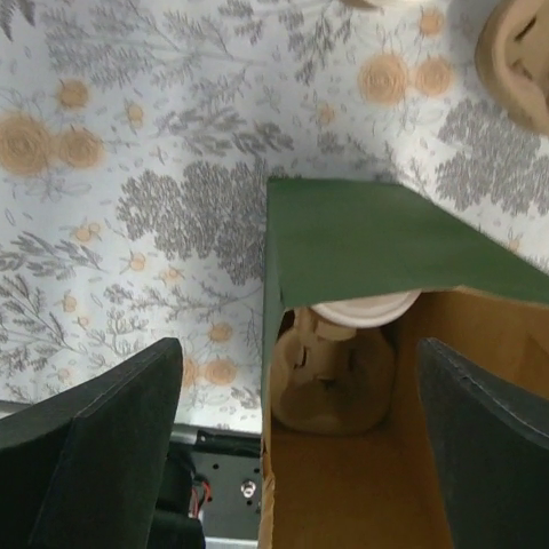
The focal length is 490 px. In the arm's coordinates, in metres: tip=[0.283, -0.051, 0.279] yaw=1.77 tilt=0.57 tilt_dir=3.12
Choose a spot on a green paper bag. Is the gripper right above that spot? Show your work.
Green paper bag: pixel (361, 240)
Where the gripper would land: (260, 198)
Error right in the picture ≈ 0.039 m
Error up in the picture ≈ 0.011 m (measured parallel to the ground, though from here the point appears below the landing spot)
Picture right, in the arm's axes = (cos(yaw), sin(yaw)) = (cos(1.77), sin(1.77)) = (-0.198, 0.980)
Picture up, in the arm's axes = (-sin(yaw), cos(yaw)) = (-0.980, -0.198)
Move = error right · picture right + error up · picture up = 0.039 · (-0.198, 0.980) + 0.011 · (-0.980, -0.198) = (-0.019, 0.036) m
Target = tip + move = (0.283, -0.051) + (-0.019, 0.036) = (0.264, -0.015) m
Distance to move = √((-0.019)² + 0.036²) = 0.041 m
Lined up (within 0.02 m)? 0.041 ≥ 0.02, so no
